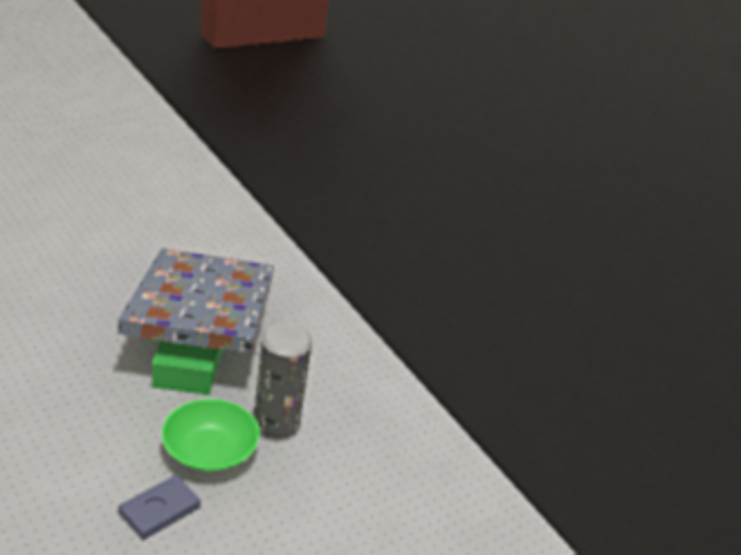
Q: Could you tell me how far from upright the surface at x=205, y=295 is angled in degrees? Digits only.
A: 74
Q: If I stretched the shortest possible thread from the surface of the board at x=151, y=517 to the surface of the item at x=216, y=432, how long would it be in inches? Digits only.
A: 0.5
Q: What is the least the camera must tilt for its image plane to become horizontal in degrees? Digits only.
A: 53
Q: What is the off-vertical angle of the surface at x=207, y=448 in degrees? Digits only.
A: 90
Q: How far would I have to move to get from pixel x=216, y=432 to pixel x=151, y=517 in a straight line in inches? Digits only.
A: 5.5
